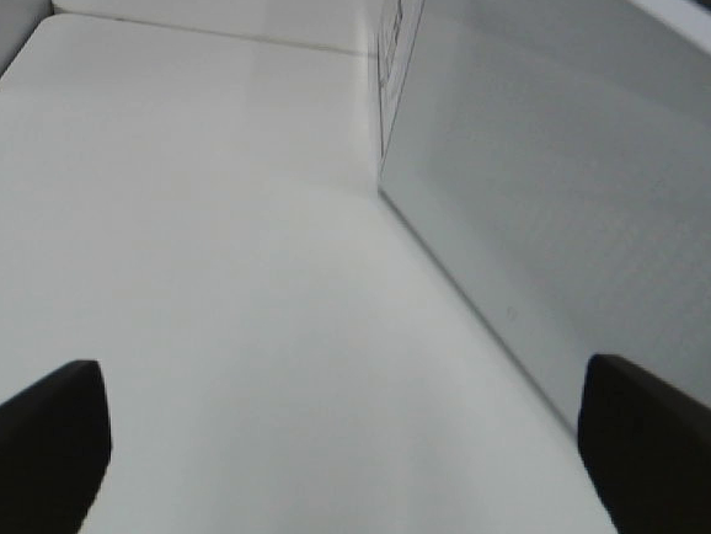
Depth ordering question: the surface at (x=372, y=283) in front of the surface at (x=9, y=466) relative to the camera?
[A] No
[B] Yes

A

what is distance between the surface at (x=145, y=240) and the surface at (x=9, y=466)
[A] 0.192 m
[B] 0.388 m

B

what depth is the surface at (x=666, y=453) at
[A] 0.045 m
[B] 0.096 m

B

How far is the surface at (x=151, y=423) to the surface at (x=372, y=283)?
[A] 0.267 m
[B] 0.387 m
[C] 0.184 m
[D] 0.561 m

C

In this picture, how far from the camera is the surface at (x=284, y=454)?
[A] 0.364 m
[B] 0.237 m

A

Find the distance between the surface at (x=284, y=454) and the surface at (x=281, y=260).
[A] 0.154 m
[B] 0.089 m
[C] 0.267 m
[D] 0.051 m

A

